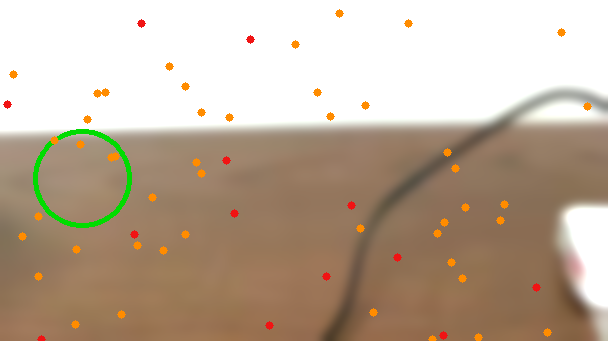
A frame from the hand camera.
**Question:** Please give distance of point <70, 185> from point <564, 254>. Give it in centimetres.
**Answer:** 40.6 centimetres

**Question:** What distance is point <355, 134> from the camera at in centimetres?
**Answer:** 60.6 centimetres

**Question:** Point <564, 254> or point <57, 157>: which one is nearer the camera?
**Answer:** Point <564, 254>

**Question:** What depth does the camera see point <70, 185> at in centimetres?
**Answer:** 55.6 centimetres

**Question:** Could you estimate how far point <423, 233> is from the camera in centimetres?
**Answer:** 44.3 centimetres

